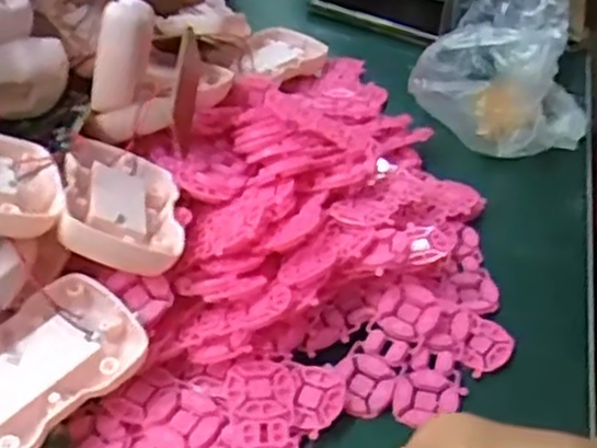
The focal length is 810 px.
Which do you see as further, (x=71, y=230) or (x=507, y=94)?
(x=507, y=94)

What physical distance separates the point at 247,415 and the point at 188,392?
0.098ft

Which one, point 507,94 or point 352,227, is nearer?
point 352,227

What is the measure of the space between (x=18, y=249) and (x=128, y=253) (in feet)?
0.146

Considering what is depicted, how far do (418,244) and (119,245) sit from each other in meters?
0.151

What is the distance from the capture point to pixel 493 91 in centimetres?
51.0

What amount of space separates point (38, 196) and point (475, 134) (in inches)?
11.10

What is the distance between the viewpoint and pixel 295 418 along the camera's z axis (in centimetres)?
35.7

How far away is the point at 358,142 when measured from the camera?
0.491 metres

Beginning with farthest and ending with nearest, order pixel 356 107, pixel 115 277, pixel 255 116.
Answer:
pixel 356 107
pixel 255 116
pixel 115 277

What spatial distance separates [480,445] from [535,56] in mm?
353

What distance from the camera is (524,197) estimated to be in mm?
511

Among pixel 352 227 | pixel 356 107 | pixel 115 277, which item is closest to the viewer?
pixel 115 277

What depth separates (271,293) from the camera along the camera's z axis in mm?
384

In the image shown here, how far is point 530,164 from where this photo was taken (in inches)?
20.75

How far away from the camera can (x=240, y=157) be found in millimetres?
466

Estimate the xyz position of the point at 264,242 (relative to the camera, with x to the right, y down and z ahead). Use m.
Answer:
(-0.016, 0.009, 0.402)

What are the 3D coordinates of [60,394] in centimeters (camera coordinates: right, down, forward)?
(-9.8, 7.1, 34.4)

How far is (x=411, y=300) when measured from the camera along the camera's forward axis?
40.6 cm

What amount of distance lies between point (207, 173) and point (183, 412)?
0.137 m

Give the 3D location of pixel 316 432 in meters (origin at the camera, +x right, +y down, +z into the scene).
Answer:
(0.008, 0.092, 0.356)

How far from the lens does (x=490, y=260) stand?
451mm

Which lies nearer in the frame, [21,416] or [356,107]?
[21,416]
